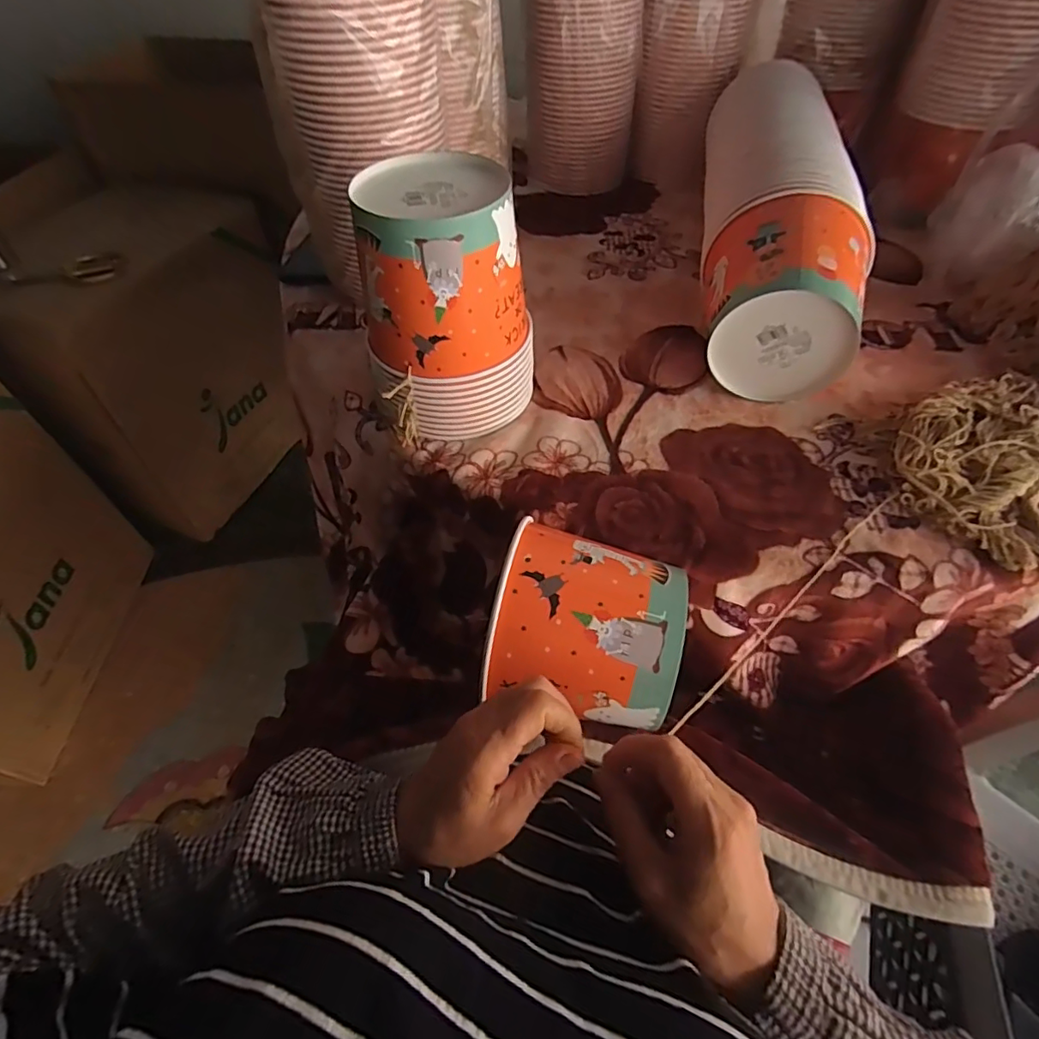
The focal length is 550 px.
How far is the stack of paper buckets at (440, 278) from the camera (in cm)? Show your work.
Edge pixels: (423, 152), (465, 440)
Physical size ≈ 27.5 cm
Size in pixels = √((465 − 423)² + (440 − 152)²) = 291 px
Depth = focal length × physical size / size in pixels = 550 × 27.5 / 291 = 52.0 cm
